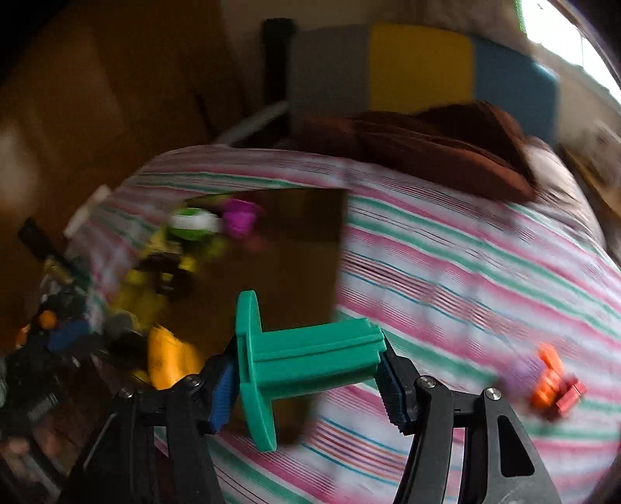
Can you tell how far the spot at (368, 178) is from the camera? 375mm
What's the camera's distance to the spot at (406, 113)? 683mm
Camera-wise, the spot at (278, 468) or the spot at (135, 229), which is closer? the spot at (278, 468)
